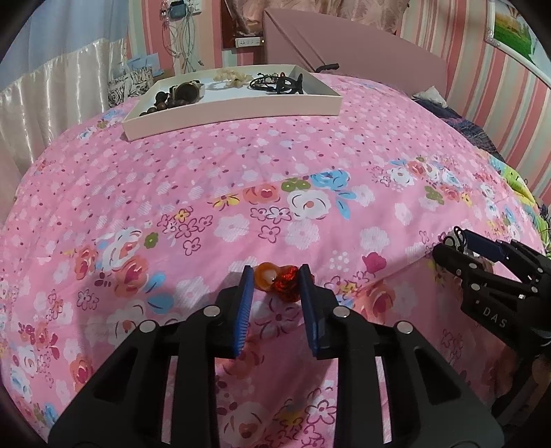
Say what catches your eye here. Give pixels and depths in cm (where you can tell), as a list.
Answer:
- red knot (287, 286): 12.4 cm
- white tray (234, 107): 25.5 cm
- bead bracelet (162, 96)
- orange gourd pendant (263, 279): 12.9 cm
- watch (187, 91): 29.1 cm

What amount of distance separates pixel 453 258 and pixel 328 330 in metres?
0.137

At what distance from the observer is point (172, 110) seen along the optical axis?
0.232 metres

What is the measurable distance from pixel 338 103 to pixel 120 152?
0.326 m

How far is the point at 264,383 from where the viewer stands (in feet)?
0.298

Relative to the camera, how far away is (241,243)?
0.491 feet

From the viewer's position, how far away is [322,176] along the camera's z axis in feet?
0.655

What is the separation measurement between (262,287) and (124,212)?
0.147 meters

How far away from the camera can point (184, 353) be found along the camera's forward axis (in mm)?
51

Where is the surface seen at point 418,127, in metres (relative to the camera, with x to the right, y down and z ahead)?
(0.269, -0.173, 0.305)

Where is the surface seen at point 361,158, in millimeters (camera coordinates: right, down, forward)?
(99, -71, 225)

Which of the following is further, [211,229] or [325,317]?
[211,229]

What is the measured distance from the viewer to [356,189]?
190 mm

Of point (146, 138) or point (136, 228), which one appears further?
point (146, 138)

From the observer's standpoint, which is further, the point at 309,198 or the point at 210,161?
the point at 210,161

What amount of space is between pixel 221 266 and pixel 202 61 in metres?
1.285

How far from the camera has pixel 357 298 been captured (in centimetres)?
12.3

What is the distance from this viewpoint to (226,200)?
6.87 inches
